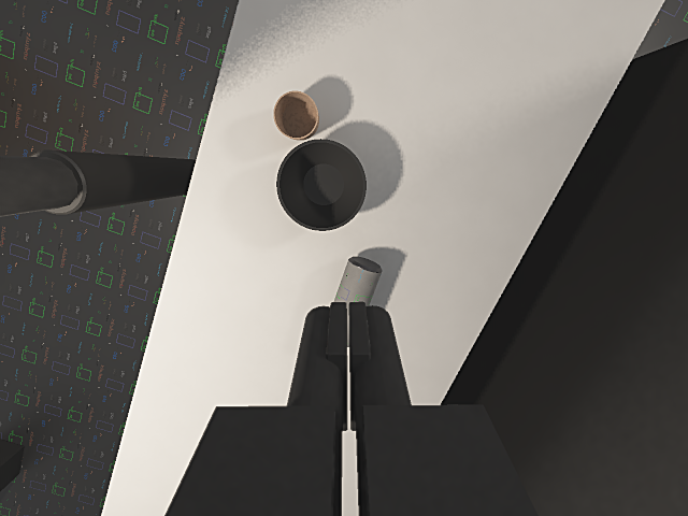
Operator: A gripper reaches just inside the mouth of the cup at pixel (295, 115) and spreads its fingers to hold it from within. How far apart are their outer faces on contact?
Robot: Approximately 2.1 inches.
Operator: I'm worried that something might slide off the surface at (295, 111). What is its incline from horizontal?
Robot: Approximately 0°.
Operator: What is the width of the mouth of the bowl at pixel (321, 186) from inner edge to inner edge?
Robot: Approximately 4.3 inches.
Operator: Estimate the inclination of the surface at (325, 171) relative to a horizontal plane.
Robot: Approximately 0°.
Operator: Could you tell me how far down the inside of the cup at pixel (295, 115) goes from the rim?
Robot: Approximately 1.7 inches.
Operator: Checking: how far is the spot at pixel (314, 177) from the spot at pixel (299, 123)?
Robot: Approximately 3.0 inches.
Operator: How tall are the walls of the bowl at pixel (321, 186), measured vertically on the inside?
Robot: Approximately 2.0 inches.
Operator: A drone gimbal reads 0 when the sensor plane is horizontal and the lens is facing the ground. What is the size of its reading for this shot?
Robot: Approximately 15°.
